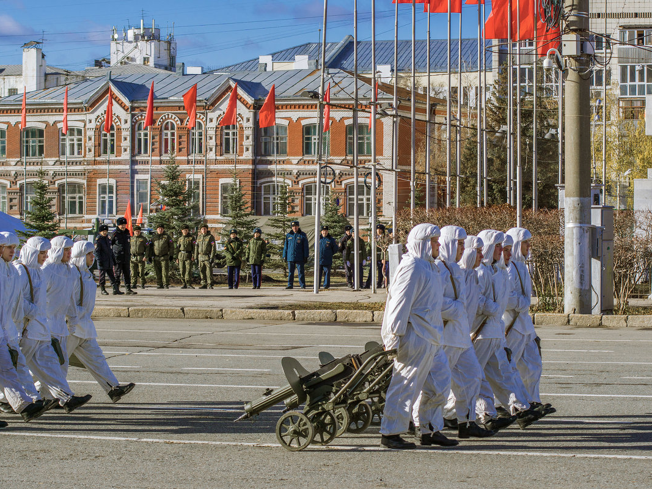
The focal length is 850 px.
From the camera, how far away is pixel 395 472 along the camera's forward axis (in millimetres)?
6242

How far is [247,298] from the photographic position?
21.5m

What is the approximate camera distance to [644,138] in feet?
172

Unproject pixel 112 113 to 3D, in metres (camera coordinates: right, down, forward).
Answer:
(-14.30, -8.72, 57.03)

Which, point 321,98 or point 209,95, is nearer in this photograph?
point 321,98

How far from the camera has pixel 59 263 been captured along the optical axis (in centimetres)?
876

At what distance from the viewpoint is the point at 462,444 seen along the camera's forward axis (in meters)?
7.22

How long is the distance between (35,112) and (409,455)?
189ft

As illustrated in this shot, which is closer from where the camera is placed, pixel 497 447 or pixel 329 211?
pixel 497 447

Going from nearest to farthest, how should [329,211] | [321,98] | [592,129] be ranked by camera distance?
1. [321,98]
2. [329,211]
3. [592,129]

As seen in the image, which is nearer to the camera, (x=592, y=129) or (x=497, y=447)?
(x=497, y=447)

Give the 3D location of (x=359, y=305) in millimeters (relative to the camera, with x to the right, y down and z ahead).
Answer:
(760, 1376, 19349)

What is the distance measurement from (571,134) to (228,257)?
1138 cm

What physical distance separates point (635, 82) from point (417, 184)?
24063mm

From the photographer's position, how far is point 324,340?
47.2ft

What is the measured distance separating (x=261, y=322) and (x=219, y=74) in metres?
47.0

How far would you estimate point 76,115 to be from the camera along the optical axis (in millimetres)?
58915

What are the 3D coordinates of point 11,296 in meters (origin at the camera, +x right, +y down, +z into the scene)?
(-3.02, 0.50, 8.18)

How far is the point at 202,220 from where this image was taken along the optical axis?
4159 cm

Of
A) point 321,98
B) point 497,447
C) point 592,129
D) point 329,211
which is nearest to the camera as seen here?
point 497,447

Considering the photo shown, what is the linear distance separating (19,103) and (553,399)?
56683 mm

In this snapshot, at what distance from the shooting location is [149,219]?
35.3 meters

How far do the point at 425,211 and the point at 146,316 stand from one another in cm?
877
